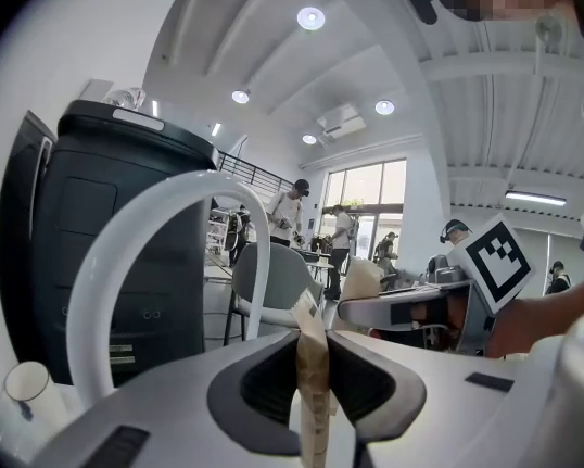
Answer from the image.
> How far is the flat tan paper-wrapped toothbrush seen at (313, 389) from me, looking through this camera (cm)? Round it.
8 centimetres
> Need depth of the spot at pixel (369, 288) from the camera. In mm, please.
158 millimetres
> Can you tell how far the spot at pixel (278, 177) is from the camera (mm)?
6372 millimetres
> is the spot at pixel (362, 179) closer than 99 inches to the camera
nope
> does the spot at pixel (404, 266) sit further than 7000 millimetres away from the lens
nope
